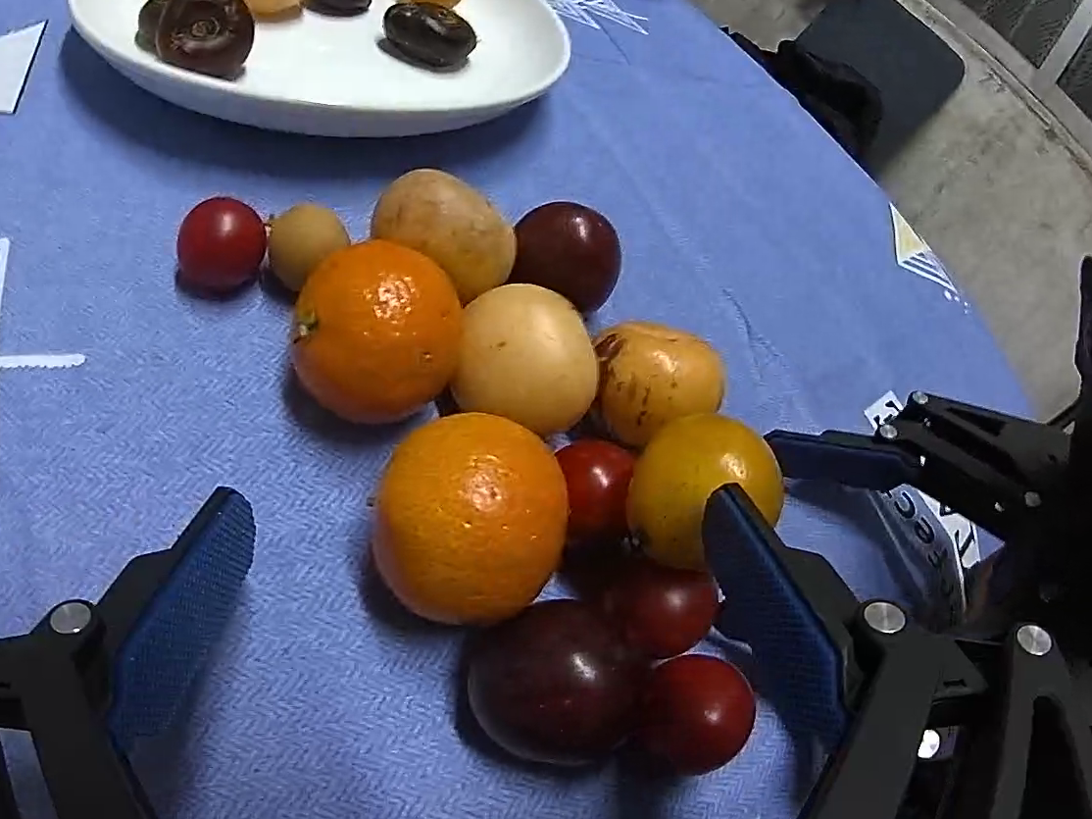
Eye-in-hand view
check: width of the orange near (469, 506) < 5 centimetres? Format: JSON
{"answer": true}
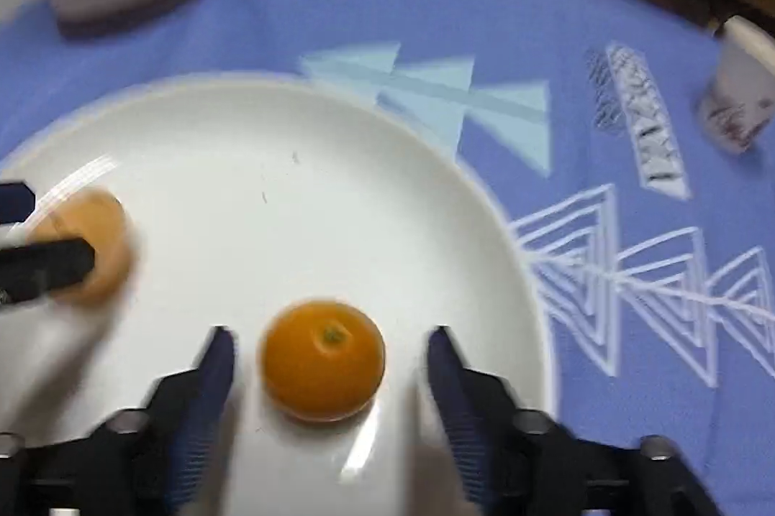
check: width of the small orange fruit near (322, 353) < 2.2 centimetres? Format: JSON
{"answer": false}
